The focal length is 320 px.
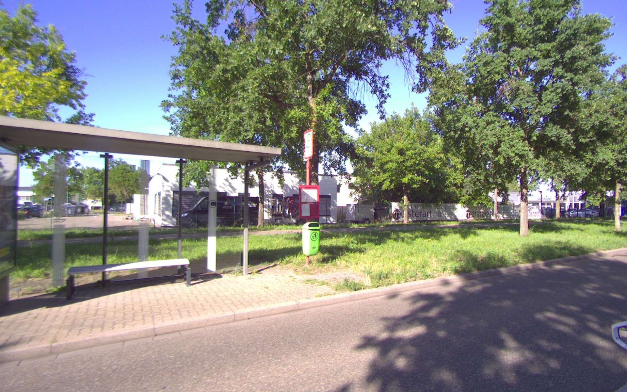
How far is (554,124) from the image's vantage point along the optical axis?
43.1 feet

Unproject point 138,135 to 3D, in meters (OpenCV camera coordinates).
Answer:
(-2.62, -0.90, 4.76)

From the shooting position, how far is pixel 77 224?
17.4m

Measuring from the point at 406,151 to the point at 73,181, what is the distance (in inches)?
1926

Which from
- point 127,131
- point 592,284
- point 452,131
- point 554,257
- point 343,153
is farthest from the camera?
point 452,131

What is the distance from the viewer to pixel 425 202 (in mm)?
29838

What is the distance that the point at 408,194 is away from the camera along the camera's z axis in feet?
100

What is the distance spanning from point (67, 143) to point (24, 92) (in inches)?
343

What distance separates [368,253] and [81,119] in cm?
1424

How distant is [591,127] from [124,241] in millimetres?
18084

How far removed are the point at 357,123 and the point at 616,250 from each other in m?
10.6

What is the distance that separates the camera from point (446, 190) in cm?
3030

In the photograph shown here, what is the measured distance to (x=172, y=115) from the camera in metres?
8.30

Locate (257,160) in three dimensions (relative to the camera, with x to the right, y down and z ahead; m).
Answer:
(-1.10, -0.68, 6.06)

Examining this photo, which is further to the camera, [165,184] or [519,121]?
[165,184]

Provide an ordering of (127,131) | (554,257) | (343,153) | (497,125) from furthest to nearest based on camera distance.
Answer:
(497,125) → (343,153) → (554,257) → (127,131)

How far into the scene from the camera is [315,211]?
25.1ft

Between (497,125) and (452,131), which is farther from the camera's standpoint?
(497,125)

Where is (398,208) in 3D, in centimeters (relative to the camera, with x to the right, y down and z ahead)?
(748, 89, 2891)

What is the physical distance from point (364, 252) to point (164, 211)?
19442 mm

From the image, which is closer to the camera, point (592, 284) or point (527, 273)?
point (592, 284)

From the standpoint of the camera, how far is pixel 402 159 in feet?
82.7

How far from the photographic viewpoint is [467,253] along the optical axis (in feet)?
30.2
